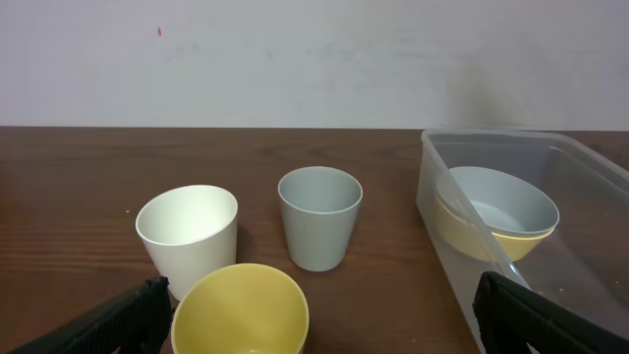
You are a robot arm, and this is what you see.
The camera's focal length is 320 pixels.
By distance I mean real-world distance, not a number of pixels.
Determine the distance from the spot at pixel 504,73 to the spot at pixel 437,181. Use a full sentence.
The actual distance between the spot at pixel 504,73 and the spot at pixel 437,181 is close to 384 millimeters.
How much distance separates the camera from the yellow bowl seen at 470,239? Use a full sentence.
Relative to the camera, the yellow bowl seen at 470,239 sits at a depth of 246 millimeters.
Compute the depth of the spot at pixel 601,124 in camera coordinates. Use a full sentence.
In camera coordinates, the spot at pixel 601,124 has a depth of 623 millimeters.
Relative to the camera, is the spot at pixel 498,160 farther off than the spot at pixel 446,117? Return a boolean.
False
If I'm looking through this camera, how far away is the spot at pixel 417,116? Use a full sentence.
The range from the camera to the spot at pixel 417,116 is 599 millimeters.
Tell me the distance from the camera to the spot at pixel 437,181. Use a full sentence.
The estimated depth of the spot at pixel 437,181 from the camera is 305 millimeters.
